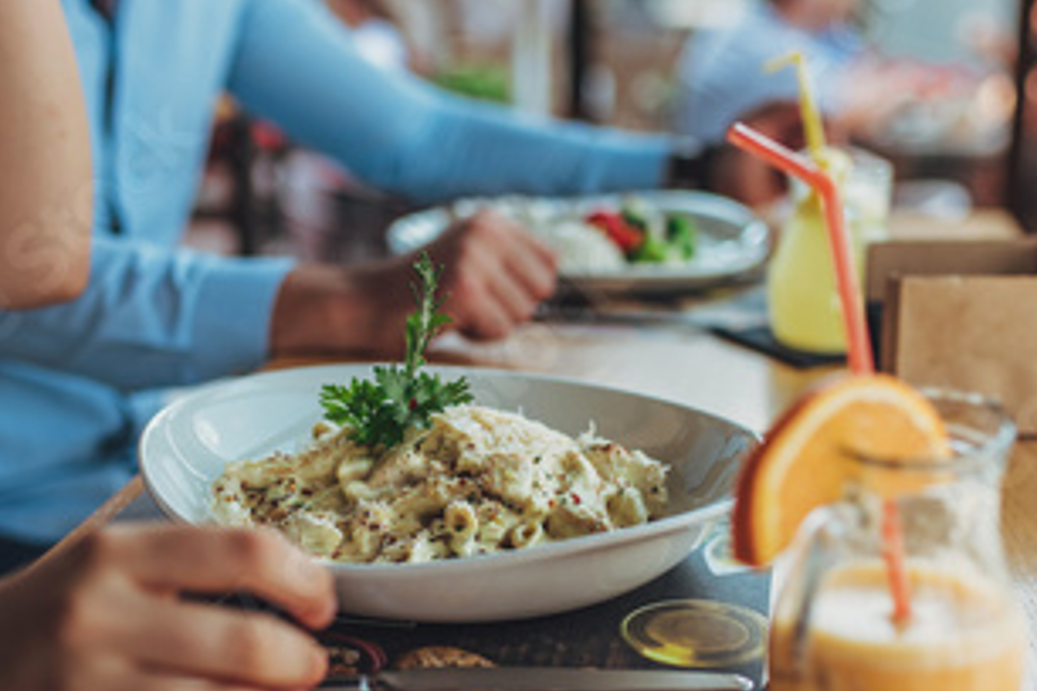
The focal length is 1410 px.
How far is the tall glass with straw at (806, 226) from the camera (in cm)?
156.9
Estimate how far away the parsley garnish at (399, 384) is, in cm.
97.0
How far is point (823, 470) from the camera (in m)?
0.674
